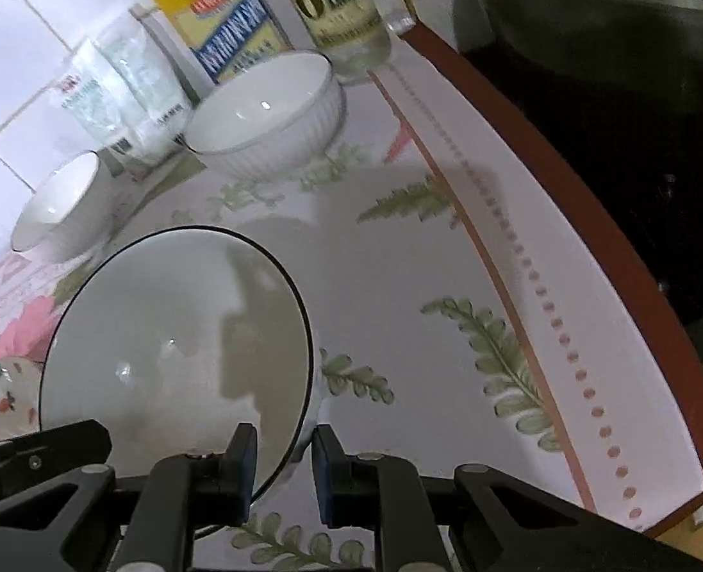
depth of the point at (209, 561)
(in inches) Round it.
8in
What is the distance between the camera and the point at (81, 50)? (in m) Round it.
0.35m
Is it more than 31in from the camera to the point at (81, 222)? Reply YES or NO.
NO
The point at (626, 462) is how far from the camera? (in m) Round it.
0.17m
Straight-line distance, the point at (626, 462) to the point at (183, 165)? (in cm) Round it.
42cm
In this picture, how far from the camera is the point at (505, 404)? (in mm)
208mm
